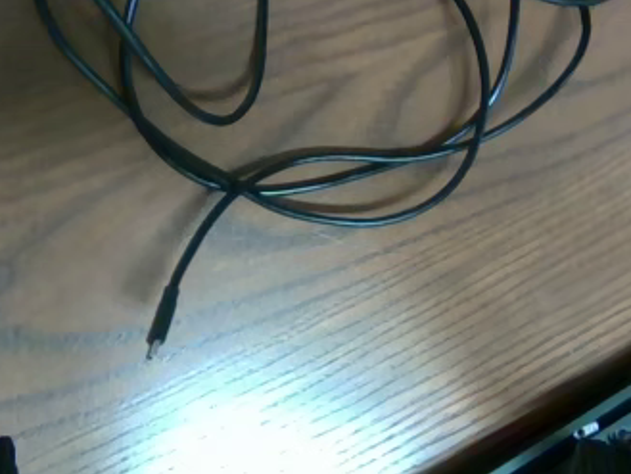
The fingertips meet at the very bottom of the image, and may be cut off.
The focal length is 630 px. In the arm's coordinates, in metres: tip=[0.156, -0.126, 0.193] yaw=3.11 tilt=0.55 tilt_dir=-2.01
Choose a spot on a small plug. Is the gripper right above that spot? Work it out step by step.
Small plug: pixel (163, 317)
Going straight down, the gripper lands at: (192, 339)
Gap right in the picture: about -0.013 m
Gap up in the picture: about 0.011 m
Picture right, in the arm's axes = (cos(yaw), sin(yaw)) = (cos(3.11), sin(3.11)) = (-1.000, 0.032)
Picture up, in the arm's axes = (-sin(yaw), cos(yaw)) = (-0.032, -1.000)
Move = gap right * picture right + gap up * picture up = -0.013 * (-1.000, 0.032) + 0.011 * (-0.032, -1.000) = (0.013, -0.011) m
Target = tip + move = (0.156, -0.126) + (0.013, -0.011) = (0.169, -0.137) m
Length of the move = sqrt(0.013^2 + (-0.011)^2) = 0.017 m
Lined up (within 0.02 m)? 0.017 < 0.02, so yes
